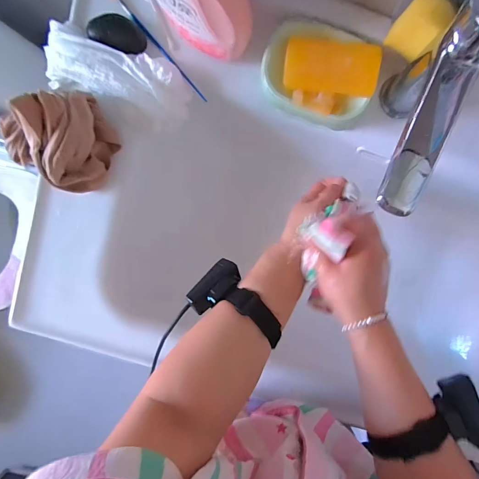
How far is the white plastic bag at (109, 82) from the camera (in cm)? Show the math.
Endpoints: (44, 52), (189, 105)
Actual span ≈ 18.0 cm
Span in pixels = √((189 − 44)² + (105 − 52)²) = 154 px
Focal length ≈ 320 px
Distance = focal length × actual span ÷ span in pixels = 320 × 18.0 ÷ 154 = 37.4 cm
